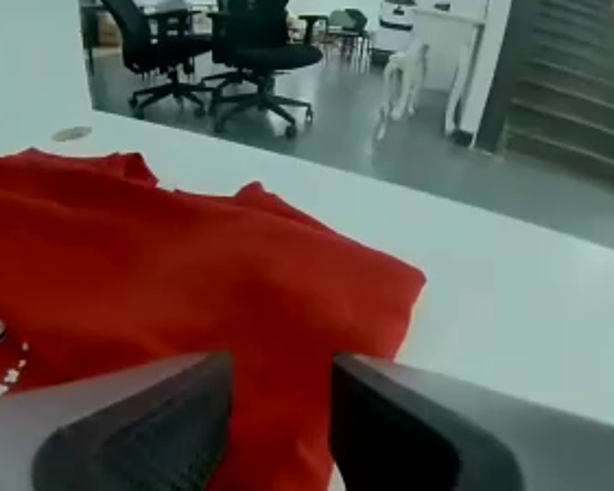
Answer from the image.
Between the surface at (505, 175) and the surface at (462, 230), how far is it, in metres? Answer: about 1.657 metres
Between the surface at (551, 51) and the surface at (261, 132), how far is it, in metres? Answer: about 2.409 metres
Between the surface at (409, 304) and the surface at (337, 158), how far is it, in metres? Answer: about 1.463 metres
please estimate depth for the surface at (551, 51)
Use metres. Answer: about 2.007 metres
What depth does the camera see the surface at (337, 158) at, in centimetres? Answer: about 156.4 centimetres
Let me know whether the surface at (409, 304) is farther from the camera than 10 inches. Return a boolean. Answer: false
